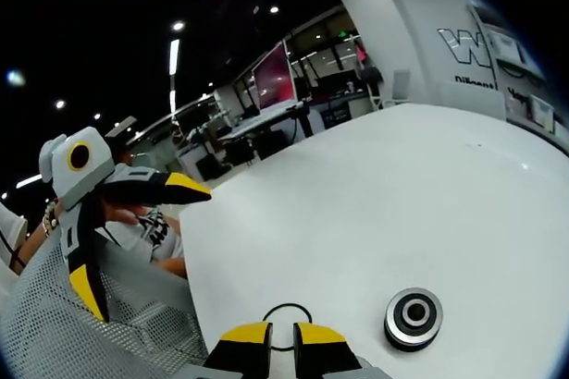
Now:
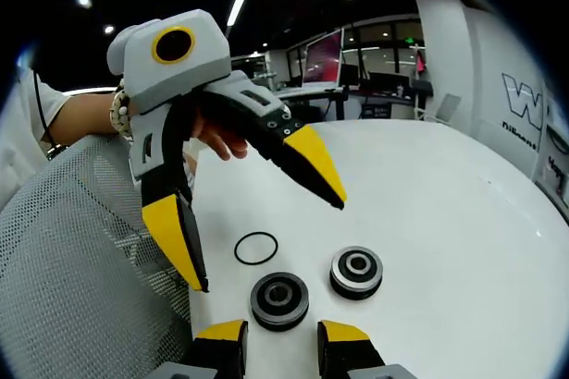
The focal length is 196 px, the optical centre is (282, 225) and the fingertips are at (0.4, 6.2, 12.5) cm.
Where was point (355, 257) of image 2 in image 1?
[412, 304]
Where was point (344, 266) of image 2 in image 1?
[401, 319]
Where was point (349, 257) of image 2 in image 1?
[405, 306]
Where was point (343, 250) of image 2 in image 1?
[397, 298]
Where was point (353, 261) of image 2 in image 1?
[410, 310]
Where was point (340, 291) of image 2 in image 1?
[402, 347]
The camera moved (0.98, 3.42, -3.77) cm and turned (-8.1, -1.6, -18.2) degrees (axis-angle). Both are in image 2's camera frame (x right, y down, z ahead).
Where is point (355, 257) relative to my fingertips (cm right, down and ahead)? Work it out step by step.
Same point in image 1: (412, 304)
Lens distortion: too large to triangulate
Estimated depth ≈ 14.3 cm
Right of the camera ≈ 5.6 cm
Down from the camera ≈ 2.5 cm
From the fingertips = (right, down, depth) − fingertips = (5.6, 2.5, 14.3) − (0.4, 6.2, 12.5) = (5.2, -3.7, 1.8) cm
Would the fingertips close on that exact spot? no
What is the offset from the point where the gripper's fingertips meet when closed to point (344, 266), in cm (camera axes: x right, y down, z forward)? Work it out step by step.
Same point in image 1: (401, 319)
Lens distortion: too large to triangulate
Estimated depth ≈ 14.1 cm
Right of the camera ≈ 4.7 cm
Down from the camera ≈ 3.1 cm
From the fingertips = (right, down, depth) − fingertips = (4.7, 3.1, 14.1) − (0.4, 6.2, 12.5) = (4.3, -3.1, 1.6) cm
Would the fingertips close on that exact spot? no
